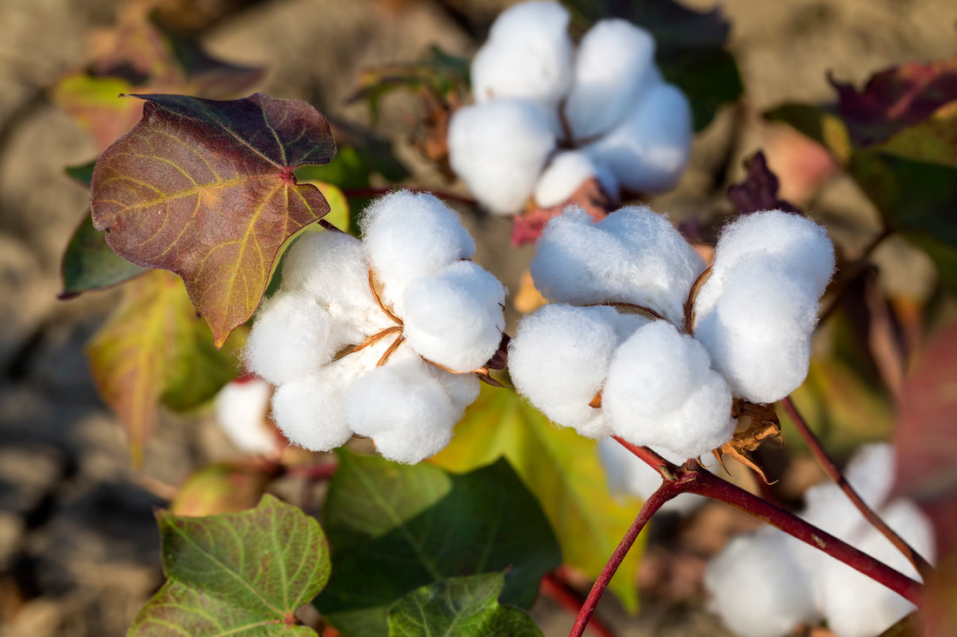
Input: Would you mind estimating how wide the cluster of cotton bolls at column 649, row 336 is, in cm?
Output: 8.8 cm
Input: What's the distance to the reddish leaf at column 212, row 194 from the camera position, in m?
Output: 0.305 m
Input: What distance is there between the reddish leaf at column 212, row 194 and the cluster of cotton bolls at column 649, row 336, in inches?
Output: 5.2 in
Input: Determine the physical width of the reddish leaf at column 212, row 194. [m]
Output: 0.070 m
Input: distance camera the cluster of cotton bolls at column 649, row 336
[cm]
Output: 27.2 cm
